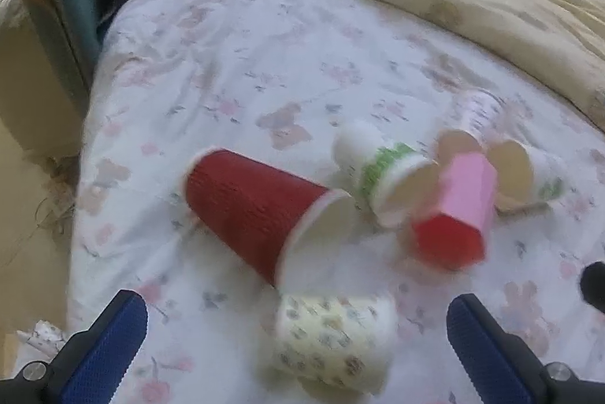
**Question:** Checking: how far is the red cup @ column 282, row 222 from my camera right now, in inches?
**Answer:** 8.8 in.

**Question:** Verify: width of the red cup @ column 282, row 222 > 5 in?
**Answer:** No.

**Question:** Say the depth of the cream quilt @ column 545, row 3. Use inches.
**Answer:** 19.0 in.

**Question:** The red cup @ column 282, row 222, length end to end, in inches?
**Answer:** 5.1 in.

